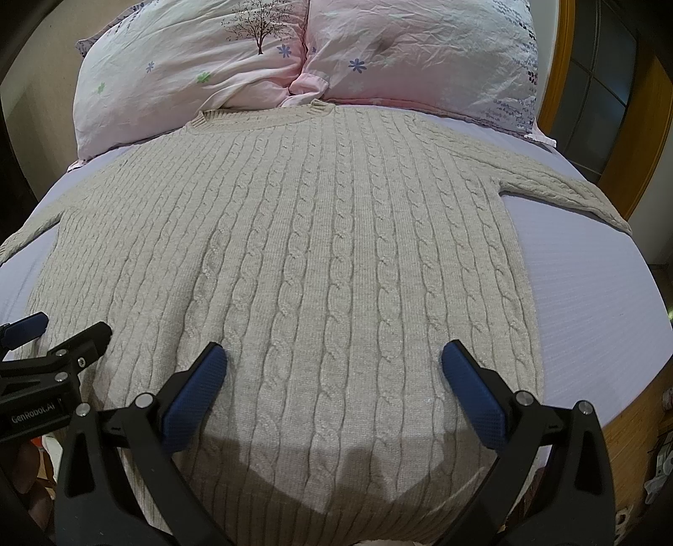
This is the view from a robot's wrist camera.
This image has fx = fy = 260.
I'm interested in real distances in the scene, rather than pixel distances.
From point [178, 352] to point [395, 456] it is 11.3 cm.
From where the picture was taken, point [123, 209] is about 18.6 cm away.
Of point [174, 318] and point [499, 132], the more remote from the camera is point [499, 132].
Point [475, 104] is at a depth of 30.5 cm.
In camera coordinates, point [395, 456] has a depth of 8.6 cm.
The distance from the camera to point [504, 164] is 22.4 cm.
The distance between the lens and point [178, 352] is 11.2 cm.
